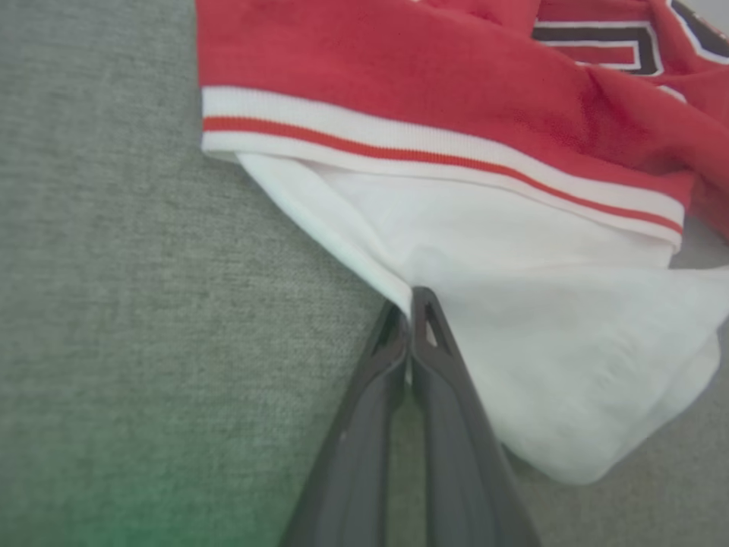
> What is the distance between the camera and point (560, 92) in mm? Leave out the unit.
116
> Does point (24, 314) appear deeper in the image than point (511, 191)? Reply YES or NO.
NO.
> depth of point (225, 428)
In mm, please. Leave out the unit.
80
